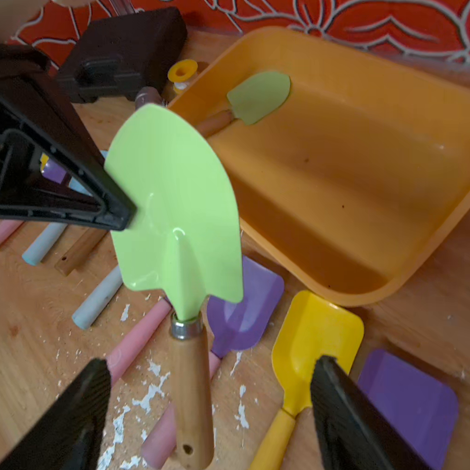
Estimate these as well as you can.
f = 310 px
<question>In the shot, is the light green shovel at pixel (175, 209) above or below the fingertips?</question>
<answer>above</answer>
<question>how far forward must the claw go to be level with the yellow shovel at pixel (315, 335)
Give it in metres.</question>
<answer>0.15 m</answer>
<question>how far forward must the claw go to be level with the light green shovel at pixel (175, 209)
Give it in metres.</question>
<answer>0.08 m</answer>
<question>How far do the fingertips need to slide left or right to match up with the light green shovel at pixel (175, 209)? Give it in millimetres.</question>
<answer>left: 19 mm</answer>
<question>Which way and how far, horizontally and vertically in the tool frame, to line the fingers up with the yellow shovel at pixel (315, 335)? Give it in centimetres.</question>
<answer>right: 10 cm, down: 16 cm</answer>
